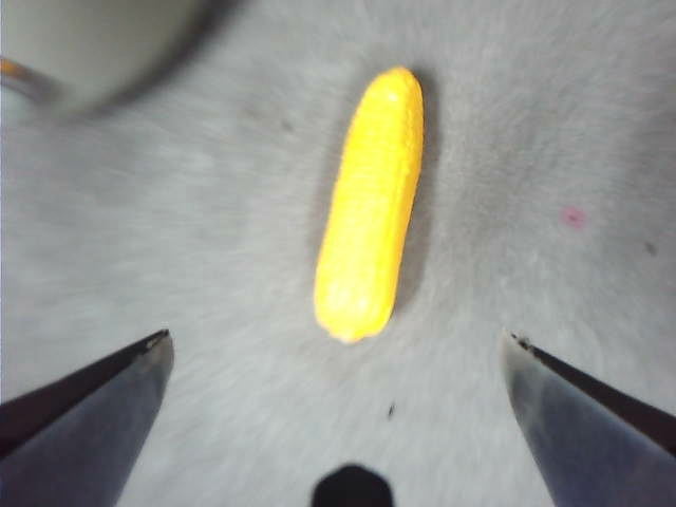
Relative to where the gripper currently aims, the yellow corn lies 0.5 inches to the right and 0.7 inches up.
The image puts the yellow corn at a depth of 8.9 inches.
